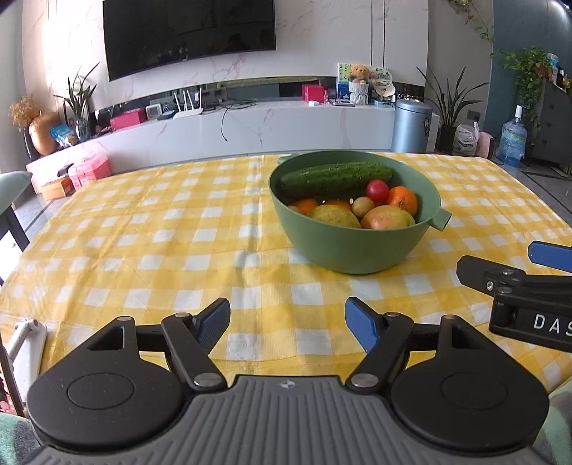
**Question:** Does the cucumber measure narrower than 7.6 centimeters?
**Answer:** yep

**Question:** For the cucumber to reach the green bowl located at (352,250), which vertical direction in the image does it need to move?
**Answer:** down

